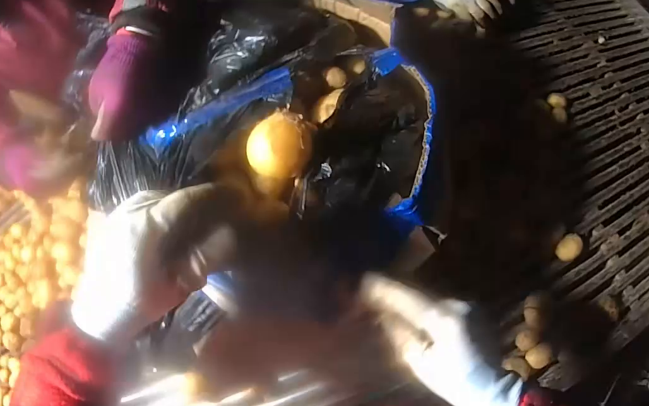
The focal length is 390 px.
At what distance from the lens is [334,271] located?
1.138 ft

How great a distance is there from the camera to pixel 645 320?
0.453m

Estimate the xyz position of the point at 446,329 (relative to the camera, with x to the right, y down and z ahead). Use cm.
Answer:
(9.7, 9.6, 28.4)

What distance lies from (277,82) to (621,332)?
0.606m

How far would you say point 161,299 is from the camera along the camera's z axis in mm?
238

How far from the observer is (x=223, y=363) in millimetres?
383

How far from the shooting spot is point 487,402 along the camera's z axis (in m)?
0.271

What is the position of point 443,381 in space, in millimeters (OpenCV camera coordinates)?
(100, 143, 285)

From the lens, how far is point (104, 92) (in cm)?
36.9

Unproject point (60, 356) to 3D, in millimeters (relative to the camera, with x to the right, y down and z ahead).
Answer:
(-181, 99, 206)

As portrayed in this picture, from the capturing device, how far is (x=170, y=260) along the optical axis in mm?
242

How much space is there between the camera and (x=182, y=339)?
1.238ft

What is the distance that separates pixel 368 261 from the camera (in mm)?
348
